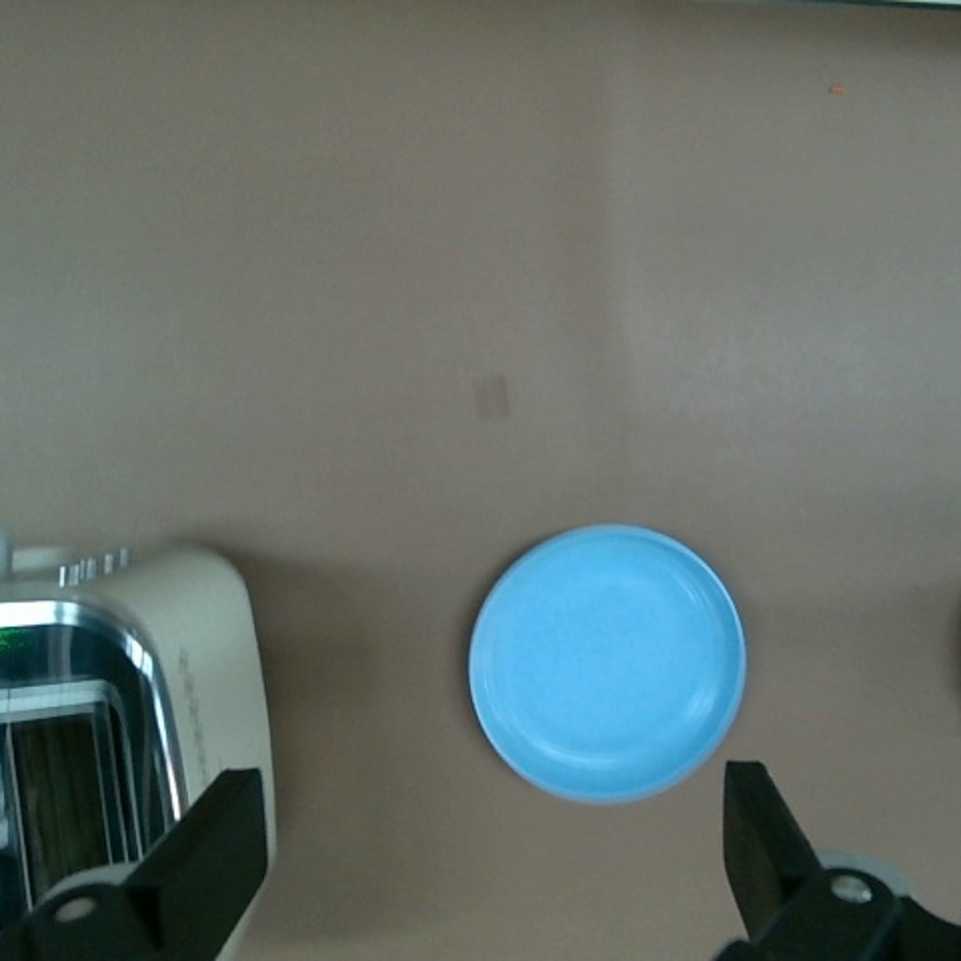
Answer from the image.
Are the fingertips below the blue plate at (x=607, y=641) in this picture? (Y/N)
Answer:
Y.
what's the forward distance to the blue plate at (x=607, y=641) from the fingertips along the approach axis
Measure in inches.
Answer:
Around 15.6 inches forward.
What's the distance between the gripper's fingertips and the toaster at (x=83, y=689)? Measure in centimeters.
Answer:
About 28.3 centimeters straight-line.
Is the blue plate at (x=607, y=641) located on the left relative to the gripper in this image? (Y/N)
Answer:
N
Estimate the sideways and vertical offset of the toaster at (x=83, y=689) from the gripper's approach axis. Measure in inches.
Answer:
Go 8.1 inches left and 1.9 inches down.
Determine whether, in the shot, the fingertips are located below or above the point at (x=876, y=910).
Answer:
In the shot, the fingertips are above the point at (x=876, y=910).
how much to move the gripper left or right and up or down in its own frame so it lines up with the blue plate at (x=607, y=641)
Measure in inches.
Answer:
Go 2.1 inches right and 3.3 inches down.
